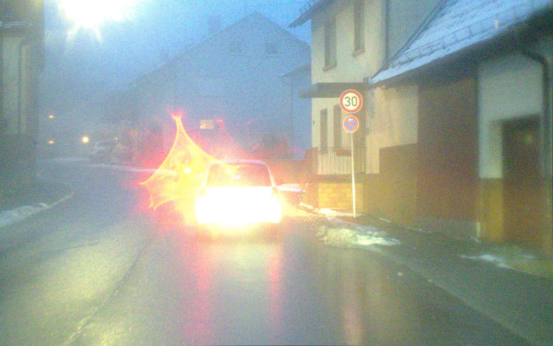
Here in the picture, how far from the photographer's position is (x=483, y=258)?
15.0 metres

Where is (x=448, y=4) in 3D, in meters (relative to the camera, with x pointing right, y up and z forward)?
(4.38, 4.12, 24.81)

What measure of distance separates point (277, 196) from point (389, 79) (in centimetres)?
816

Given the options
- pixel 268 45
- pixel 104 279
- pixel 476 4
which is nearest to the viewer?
pixel 104 279

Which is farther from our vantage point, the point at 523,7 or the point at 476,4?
the point at 476,4

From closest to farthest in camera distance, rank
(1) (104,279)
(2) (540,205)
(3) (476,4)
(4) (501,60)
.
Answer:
(1) (104,279) < (2) (540,205) < (4) (501,60) < (3) (476,4)

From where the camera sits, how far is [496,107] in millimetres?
17487

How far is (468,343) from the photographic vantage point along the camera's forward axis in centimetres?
804

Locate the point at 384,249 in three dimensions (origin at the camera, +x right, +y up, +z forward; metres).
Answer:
(1.78, -1.28, 15.99)

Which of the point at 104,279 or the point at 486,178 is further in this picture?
the point at 486,178

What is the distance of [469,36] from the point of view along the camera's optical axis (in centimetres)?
2011

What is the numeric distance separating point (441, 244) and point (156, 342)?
33.7 ft

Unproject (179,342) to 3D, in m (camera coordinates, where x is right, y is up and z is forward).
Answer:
(-0.80, -1.44, 8.28)

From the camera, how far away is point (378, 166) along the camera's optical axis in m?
25.2

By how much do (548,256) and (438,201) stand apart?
508cm

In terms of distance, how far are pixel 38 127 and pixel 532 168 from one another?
21740mm

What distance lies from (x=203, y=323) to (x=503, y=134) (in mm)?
9743

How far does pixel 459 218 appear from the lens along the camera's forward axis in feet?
61.6

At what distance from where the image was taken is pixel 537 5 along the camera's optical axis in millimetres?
17211

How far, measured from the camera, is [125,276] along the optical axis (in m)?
12.4

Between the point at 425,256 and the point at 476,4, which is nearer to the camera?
the point at 425,256

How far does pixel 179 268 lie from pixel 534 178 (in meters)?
6.67

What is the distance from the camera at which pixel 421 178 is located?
21920mm
